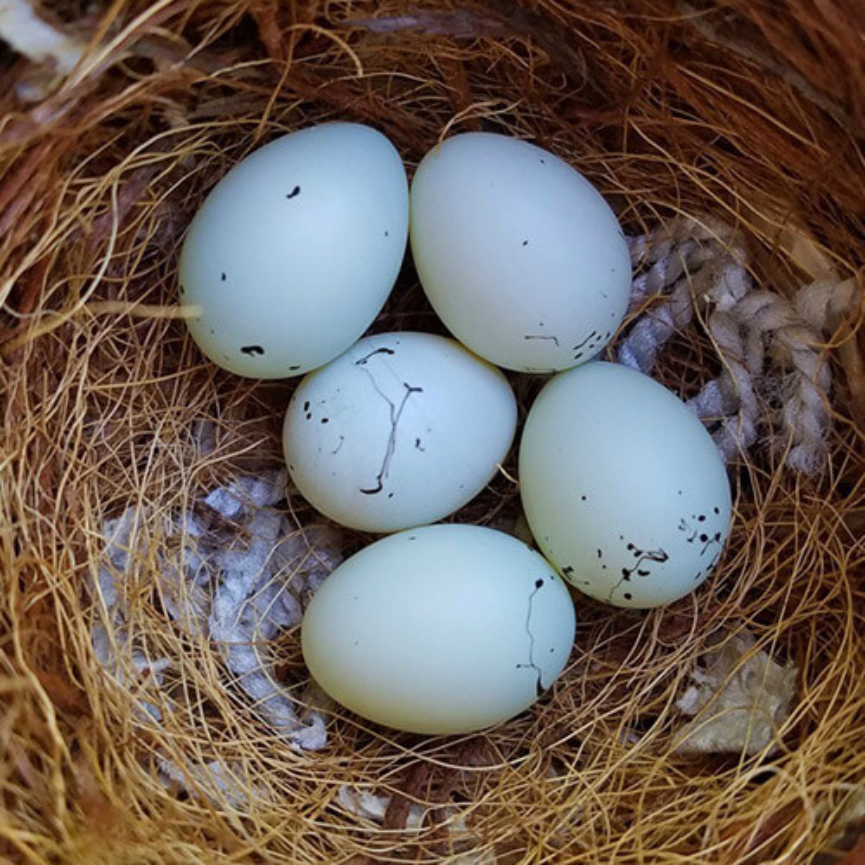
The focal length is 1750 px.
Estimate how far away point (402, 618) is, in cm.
12.0
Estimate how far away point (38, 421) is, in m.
0.122
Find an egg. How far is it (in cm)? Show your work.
Position in the image: (440, 628)
Edge pixels: (305, 642), (571, 618)
Span in pixels = sqrt((571 - 305)^2 + (642 - 618)^2) = 267 px
Actual span: about 1.8 cm
Distance from the camera = focal length * actual span / span in pixels = 1750 * 1.8 / 267 = 11.8 cm
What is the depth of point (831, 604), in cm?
12.5
